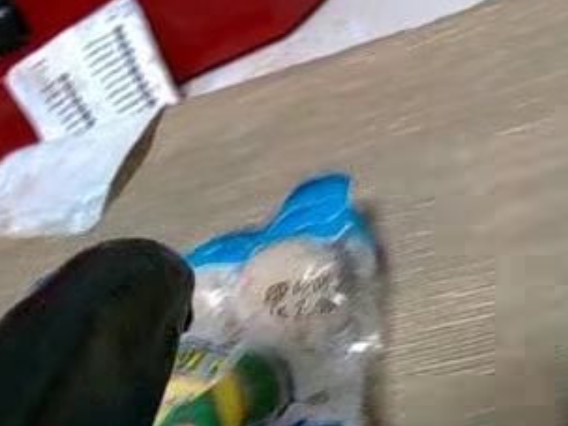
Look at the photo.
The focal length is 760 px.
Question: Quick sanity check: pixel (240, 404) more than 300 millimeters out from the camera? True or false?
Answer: False

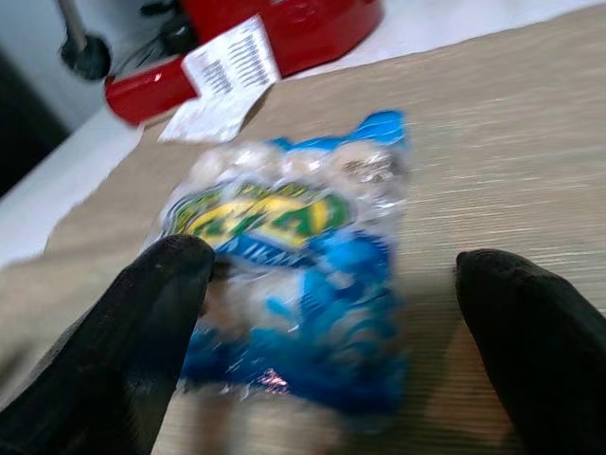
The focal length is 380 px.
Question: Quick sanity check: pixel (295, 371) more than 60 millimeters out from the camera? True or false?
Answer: True

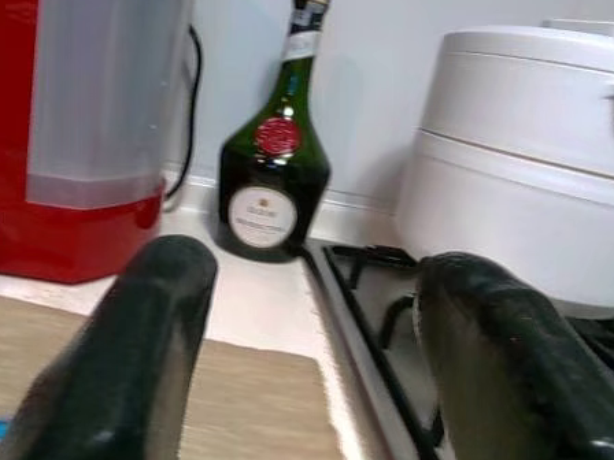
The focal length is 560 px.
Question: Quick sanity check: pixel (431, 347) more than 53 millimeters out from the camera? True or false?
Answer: True

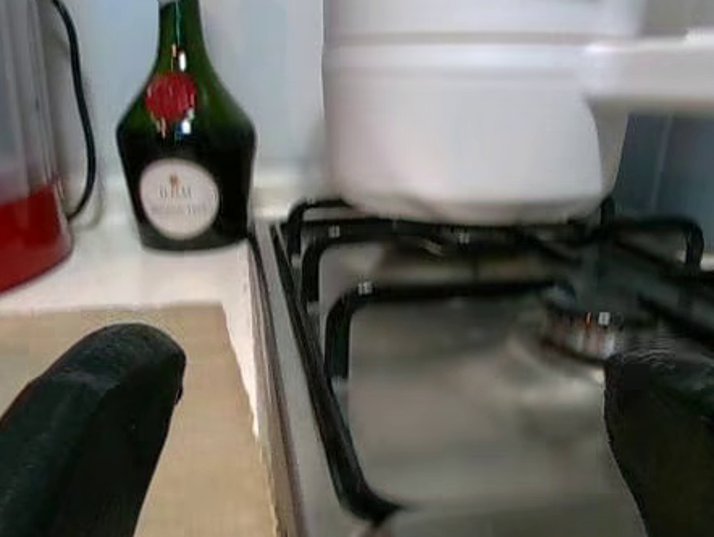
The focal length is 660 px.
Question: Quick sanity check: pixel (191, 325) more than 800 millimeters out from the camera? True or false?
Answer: False

